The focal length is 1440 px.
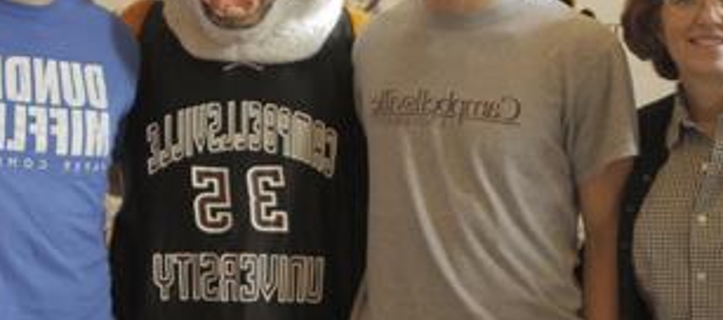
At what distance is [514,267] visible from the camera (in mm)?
2250

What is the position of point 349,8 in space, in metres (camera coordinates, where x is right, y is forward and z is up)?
(-0.02, 2.68, 0.28)

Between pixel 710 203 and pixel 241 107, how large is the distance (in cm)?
77

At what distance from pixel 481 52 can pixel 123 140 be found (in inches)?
25.4

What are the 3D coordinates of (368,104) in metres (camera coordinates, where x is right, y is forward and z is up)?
(0.01, 2.36, 0.09)

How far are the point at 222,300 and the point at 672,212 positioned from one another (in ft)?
2.41

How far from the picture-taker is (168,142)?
2.40 meters

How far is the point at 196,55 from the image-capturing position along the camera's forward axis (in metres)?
2.42

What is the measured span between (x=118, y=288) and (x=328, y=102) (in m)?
0.48

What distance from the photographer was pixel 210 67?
2.41m

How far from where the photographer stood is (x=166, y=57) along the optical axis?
2.46 meters

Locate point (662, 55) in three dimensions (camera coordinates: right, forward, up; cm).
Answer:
(49, 234, 17)

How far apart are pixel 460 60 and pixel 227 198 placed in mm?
446

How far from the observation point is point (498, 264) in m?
2.25

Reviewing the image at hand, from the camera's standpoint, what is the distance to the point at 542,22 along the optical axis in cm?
230

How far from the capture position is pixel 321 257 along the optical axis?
7.91 feet

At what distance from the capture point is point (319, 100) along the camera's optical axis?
2422mm

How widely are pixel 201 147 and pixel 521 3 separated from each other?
1.89ft
